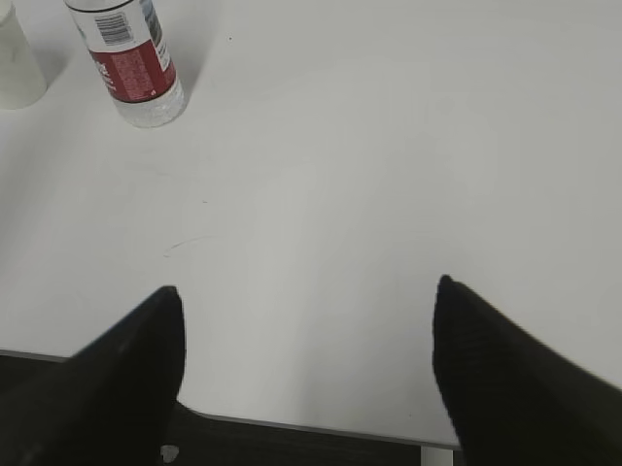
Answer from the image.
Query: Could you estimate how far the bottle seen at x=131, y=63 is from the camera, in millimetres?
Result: 385 mm
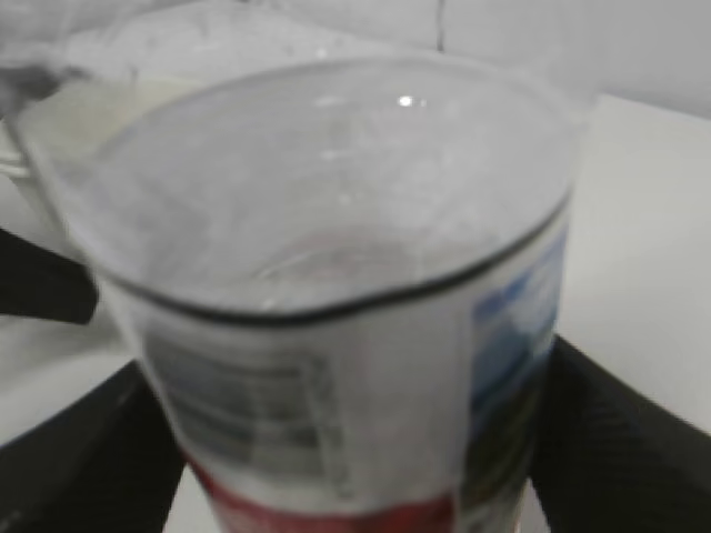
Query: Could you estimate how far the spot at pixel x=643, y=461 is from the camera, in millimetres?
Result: 70 mm
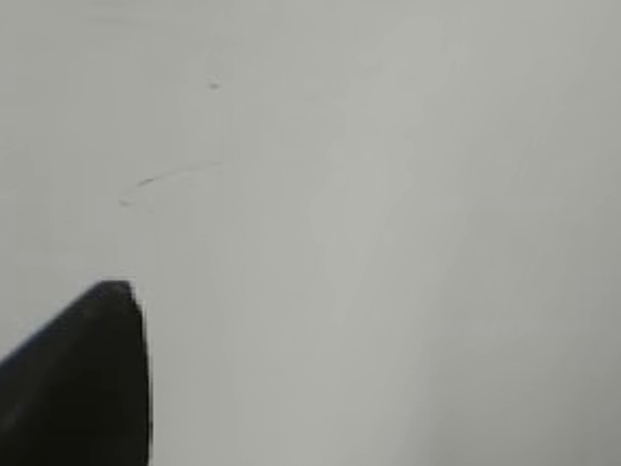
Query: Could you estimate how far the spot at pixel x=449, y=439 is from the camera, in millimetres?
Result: 326 mm
